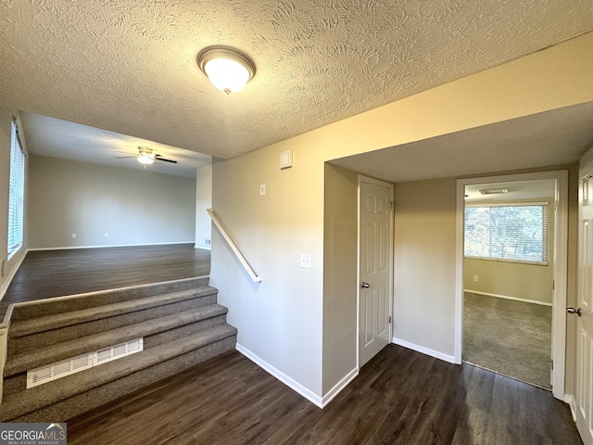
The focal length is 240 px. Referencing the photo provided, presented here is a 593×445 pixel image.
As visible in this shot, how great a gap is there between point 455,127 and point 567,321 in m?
2.11

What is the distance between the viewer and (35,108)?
5.73 feet

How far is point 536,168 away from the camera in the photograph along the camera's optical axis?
2.25m

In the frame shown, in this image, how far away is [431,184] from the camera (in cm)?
290

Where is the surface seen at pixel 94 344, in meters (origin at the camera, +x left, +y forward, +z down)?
(1.86, 2.20, 1.12)

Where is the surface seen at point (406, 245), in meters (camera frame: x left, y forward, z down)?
(-1.43, 3.11, 0.29)

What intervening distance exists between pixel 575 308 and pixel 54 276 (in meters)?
6.02

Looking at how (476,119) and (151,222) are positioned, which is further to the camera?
(151,222)

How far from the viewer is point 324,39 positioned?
1.11m

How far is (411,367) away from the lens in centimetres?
263

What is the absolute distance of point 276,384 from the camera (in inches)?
93.0

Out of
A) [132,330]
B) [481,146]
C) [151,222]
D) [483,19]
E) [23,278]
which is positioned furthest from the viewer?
[151,222]

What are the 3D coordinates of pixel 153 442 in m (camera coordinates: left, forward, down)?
(1.02, 1.70, 1.57)

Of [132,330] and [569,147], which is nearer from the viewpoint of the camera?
[569,147]

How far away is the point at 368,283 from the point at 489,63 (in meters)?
2.11

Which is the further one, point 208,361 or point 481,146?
point 208,361

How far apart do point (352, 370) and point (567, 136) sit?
8.24 feet

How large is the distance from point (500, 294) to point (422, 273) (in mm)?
3619

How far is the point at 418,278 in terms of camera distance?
3004 mm

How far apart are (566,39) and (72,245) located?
915 cm

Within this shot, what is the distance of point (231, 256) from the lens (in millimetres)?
3117

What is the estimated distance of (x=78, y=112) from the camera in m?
1.79

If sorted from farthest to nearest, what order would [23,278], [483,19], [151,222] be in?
1. [151,222]
2. [23,278]
3. [483,19]
